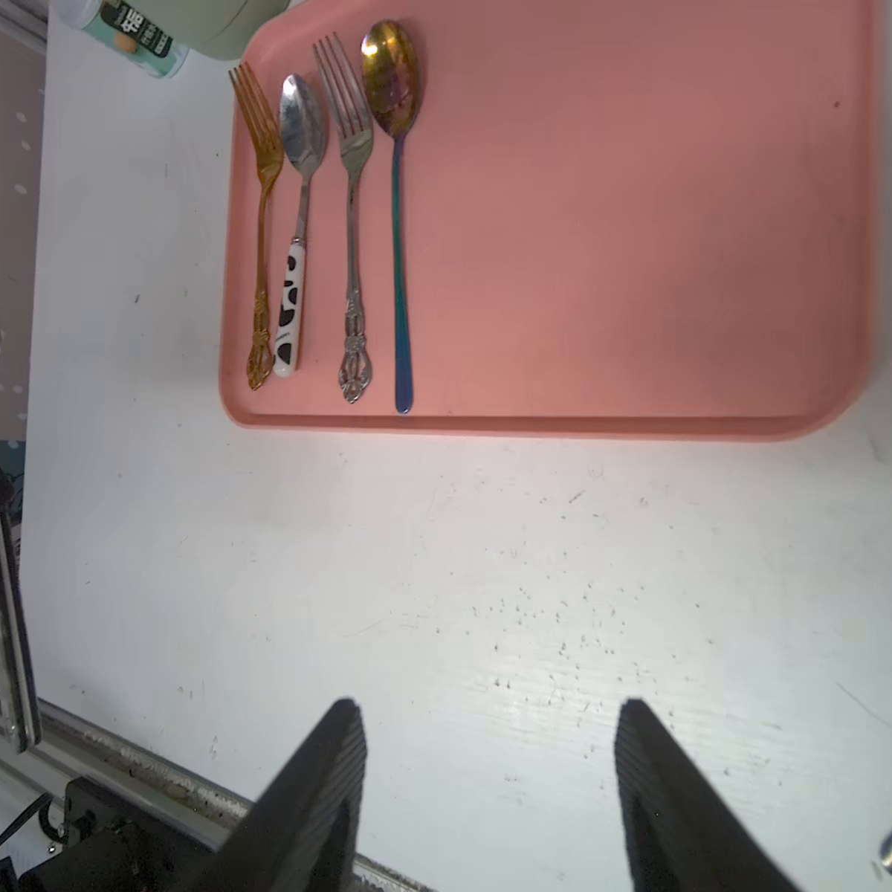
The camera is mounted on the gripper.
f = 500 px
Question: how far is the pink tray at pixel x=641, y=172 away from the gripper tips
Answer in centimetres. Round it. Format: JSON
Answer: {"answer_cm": 23}

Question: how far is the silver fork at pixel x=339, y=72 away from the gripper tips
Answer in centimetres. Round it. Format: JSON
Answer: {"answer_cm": 36}

